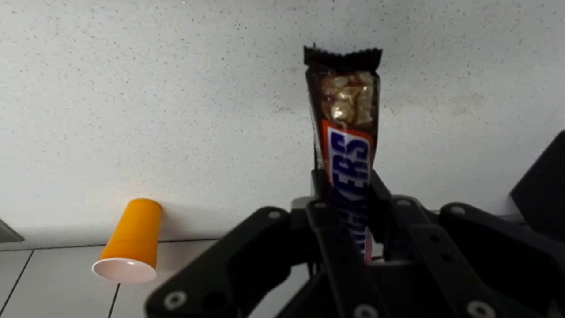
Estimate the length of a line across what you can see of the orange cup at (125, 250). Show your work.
Actual size ~ 13.2 cm
Edges: (122, 283), (130, 201)
Apparent size = sqrt((130 - 122)**2 + (283 - 201)**2) = 82 px
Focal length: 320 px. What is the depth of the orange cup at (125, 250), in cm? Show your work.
Depth = focal length * actual size / apparent size = 320 * 13.2 / 82 = 51.5 cm
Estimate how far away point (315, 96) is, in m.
0.14
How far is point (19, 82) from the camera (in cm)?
37.8
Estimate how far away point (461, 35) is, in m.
0.35
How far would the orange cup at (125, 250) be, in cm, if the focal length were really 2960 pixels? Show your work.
Depth = focal length * actual size / apparent size = 2960 * 13.2 / 82 = 476.5 cm
